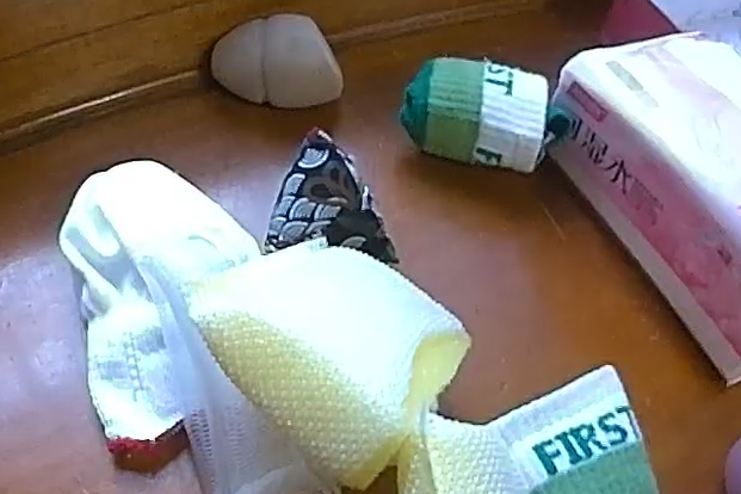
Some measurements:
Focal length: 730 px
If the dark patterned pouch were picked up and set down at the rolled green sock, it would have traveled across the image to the right.
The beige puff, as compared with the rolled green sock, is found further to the left in the image.
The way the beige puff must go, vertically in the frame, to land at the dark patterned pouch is down.
